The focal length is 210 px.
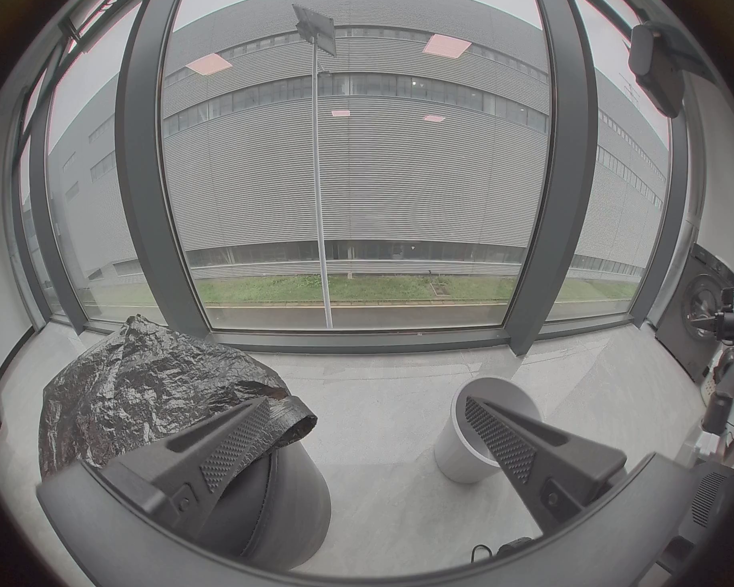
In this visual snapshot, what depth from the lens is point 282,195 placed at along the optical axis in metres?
0.595

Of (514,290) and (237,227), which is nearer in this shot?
(237,227)

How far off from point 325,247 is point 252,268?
290mm

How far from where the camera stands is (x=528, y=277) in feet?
2.401

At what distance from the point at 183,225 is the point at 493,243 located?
3.854 ft

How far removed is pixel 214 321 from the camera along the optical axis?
0.819 metres

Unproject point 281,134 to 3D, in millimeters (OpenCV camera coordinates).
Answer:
(-251, -474, 500)

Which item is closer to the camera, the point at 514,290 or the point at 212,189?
the point at 212,189

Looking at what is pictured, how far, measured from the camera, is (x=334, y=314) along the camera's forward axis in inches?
32.76

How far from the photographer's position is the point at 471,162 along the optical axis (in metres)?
0.564

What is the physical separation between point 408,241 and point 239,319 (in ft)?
2.528

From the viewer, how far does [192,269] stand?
2.259 ft

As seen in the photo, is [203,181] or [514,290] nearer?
[203,181]

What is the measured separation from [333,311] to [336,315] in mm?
24

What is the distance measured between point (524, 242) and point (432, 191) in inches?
17.75

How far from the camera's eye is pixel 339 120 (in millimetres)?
493

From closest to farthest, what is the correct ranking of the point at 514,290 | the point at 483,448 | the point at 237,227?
1. the point at 483,448
2. the point at 237,227
3. the point at 514,290

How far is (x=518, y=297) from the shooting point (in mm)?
789

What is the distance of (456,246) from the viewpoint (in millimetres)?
712

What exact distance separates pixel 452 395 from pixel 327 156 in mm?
886

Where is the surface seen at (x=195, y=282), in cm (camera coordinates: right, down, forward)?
(-71.8, -5.0, 71.3)

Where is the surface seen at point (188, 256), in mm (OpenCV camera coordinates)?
(-705, -151, 658)

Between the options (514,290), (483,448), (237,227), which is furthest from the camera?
(514,290)
